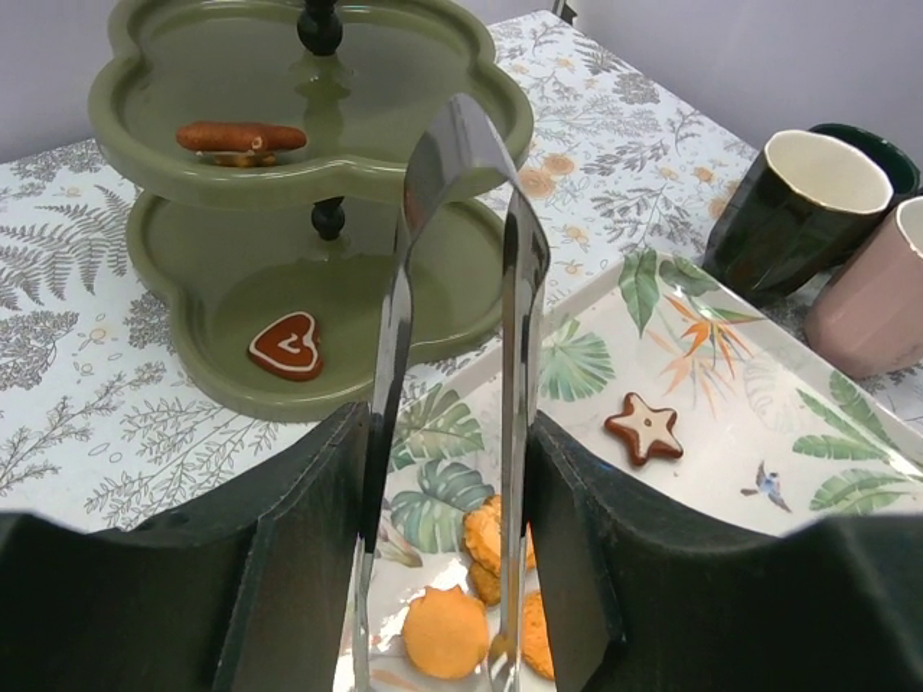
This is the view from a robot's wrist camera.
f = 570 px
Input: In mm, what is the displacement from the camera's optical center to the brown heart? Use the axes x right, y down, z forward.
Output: [-104, -1, 353]
